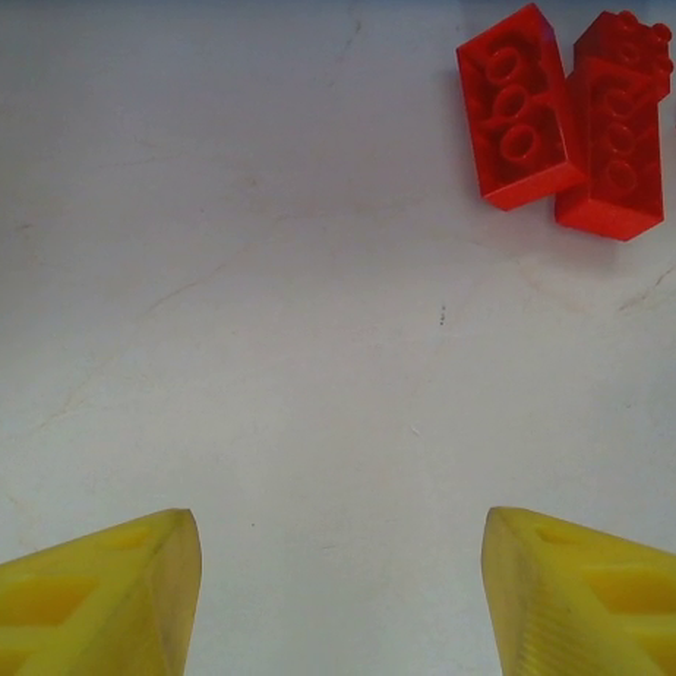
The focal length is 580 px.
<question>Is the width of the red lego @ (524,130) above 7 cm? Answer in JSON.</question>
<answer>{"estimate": false}</answer>
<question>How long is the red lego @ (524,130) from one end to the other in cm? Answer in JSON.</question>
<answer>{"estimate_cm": 6.6}</answer>
